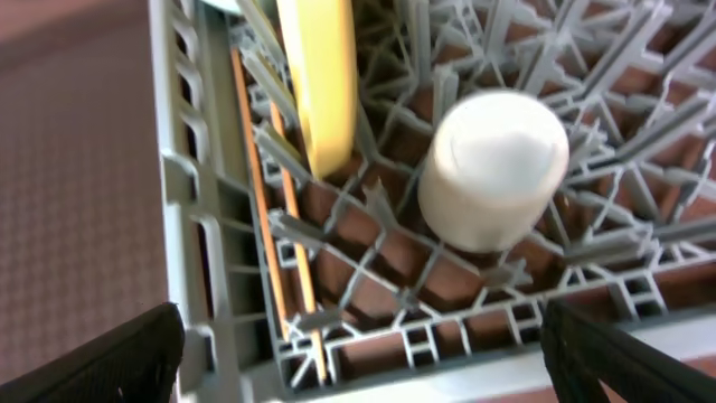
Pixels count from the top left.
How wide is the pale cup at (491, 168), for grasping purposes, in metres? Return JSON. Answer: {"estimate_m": 0.058}
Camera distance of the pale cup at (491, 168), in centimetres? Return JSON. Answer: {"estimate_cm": 15.7}
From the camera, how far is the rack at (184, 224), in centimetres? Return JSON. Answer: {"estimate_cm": 20.5}
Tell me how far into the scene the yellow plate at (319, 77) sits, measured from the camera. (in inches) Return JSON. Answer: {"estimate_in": 5.3}
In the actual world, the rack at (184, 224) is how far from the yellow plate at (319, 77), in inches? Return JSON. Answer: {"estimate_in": 4.9}
